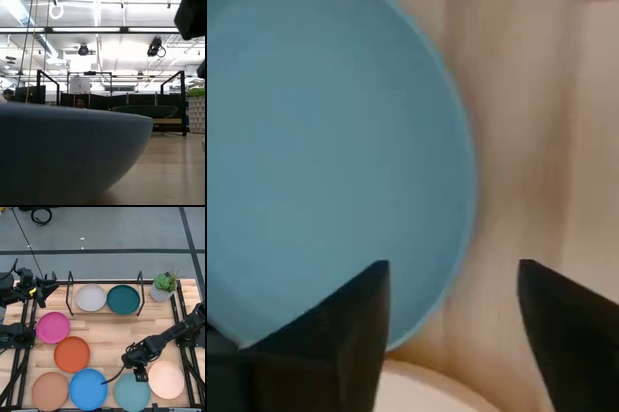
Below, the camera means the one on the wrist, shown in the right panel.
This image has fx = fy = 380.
How far away does the cream plate @ column 425, row 398 sit from the point where this was shot, in m? A rough figure will do.
0.17 metres.
the camera and the point at column 481, row 206 more than 0.21 metres apart?
No
need distance the point at column 481, row 206 to the point at column 559, row 87
Use m. A rough figure will do.
Just about 0.05 metres.
